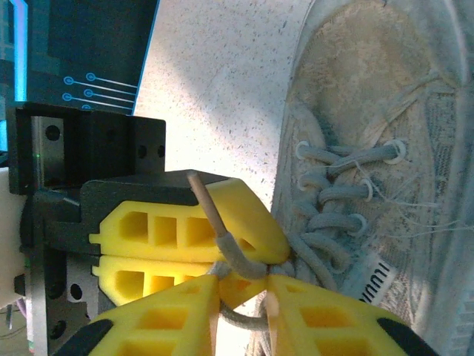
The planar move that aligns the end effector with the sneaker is 4.9 centimetres right and 1.4 centimetres up.
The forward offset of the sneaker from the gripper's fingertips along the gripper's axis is 2.2 centimetres.
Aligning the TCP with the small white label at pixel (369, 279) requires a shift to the right.
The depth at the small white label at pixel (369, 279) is 10.5 centimetres.
